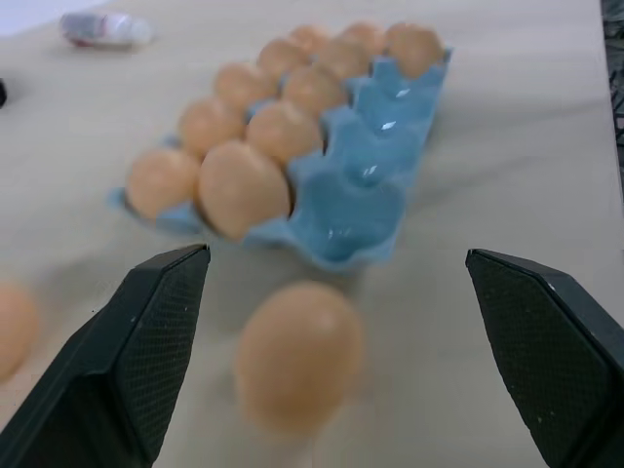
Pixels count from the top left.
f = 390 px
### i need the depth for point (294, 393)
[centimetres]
About 11.4 cm.

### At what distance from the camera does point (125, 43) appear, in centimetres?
It's roughly 50.6 cm from the lens.

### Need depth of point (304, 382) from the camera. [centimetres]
About 11.4 cm.

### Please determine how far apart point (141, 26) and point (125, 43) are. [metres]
Around 0.032 m.

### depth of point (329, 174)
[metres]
It's 0.184 m away.

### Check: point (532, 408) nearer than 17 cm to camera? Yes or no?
yes

